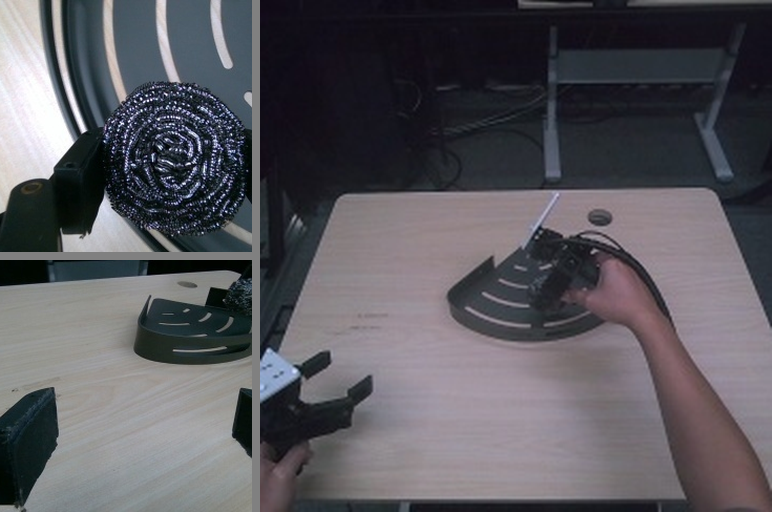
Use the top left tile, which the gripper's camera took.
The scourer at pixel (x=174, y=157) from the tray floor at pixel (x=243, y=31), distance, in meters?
0.130m.
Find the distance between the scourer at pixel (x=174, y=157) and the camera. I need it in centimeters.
7.9cm.
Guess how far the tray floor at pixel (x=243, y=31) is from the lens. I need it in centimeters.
15.7cm.
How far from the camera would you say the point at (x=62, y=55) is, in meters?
0.180m.
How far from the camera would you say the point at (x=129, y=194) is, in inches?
3.3in.
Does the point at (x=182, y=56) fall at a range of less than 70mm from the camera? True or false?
False.
